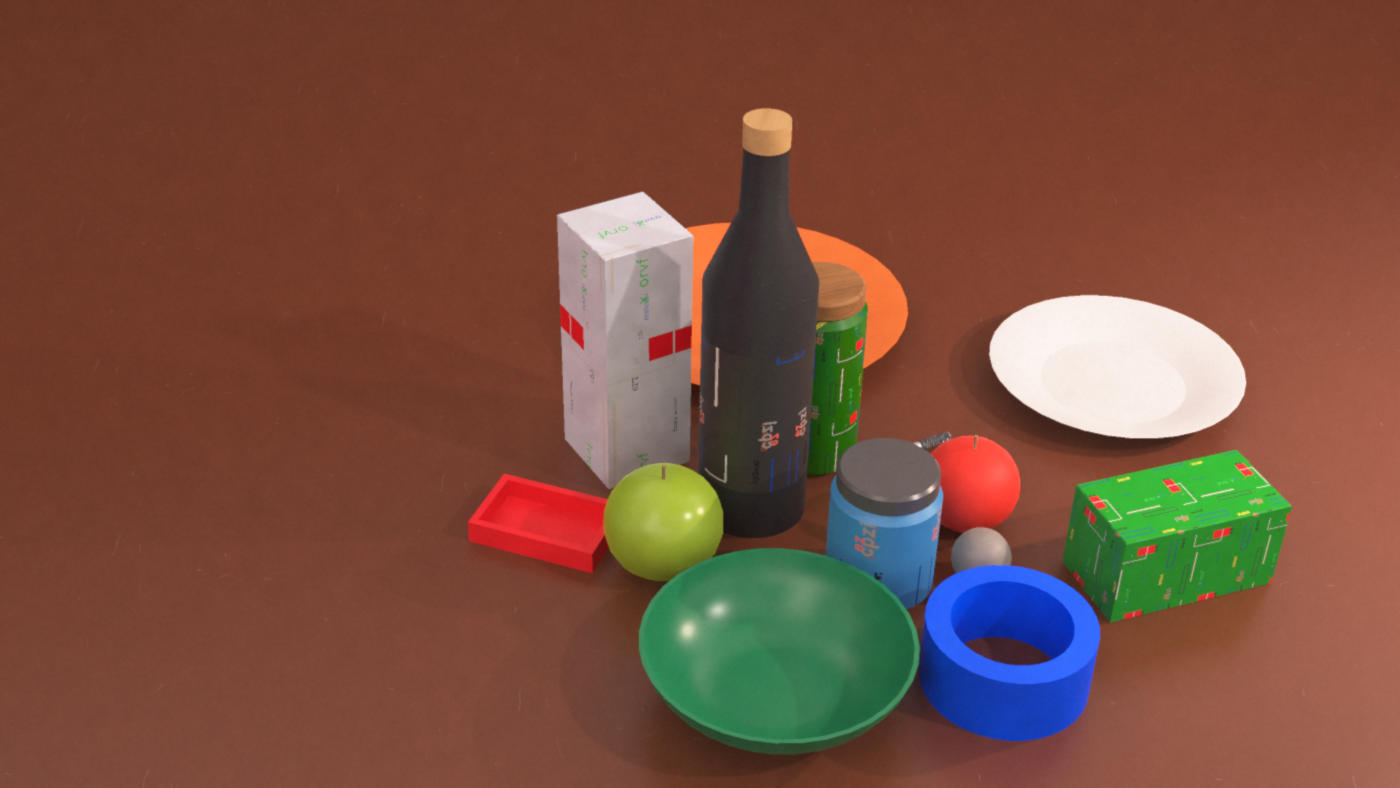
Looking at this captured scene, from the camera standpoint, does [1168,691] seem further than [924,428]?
No

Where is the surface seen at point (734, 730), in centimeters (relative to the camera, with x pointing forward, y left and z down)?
(106.3, -2.1, 20.3)

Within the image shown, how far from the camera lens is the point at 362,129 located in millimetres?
1709

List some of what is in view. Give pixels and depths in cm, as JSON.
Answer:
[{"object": "bowl", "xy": [778, 650], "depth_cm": 112.2}, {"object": "bottle", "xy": [759, 346], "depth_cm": 112.5}]

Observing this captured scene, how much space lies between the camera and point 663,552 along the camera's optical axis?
113.7 centimetres

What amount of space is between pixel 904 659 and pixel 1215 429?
39.1 cm

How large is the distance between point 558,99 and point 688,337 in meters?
0.619

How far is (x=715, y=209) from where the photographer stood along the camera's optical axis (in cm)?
159.2

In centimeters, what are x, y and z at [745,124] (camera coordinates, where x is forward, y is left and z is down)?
(107.0, -2.8, -16.4)

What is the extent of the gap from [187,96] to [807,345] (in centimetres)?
88.9

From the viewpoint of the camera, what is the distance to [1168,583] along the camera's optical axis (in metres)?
1.150

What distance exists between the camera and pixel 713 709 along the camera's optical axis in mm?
1078

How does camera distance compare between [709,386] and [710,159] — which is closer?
[709,386]

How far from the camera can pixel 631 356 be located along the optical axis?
1.203 m

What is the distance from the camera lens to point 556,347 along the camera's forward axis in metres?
1.406

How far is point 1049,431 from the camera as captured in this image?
1.325m

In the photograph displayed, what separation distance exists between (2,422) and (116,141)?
0.453 metres
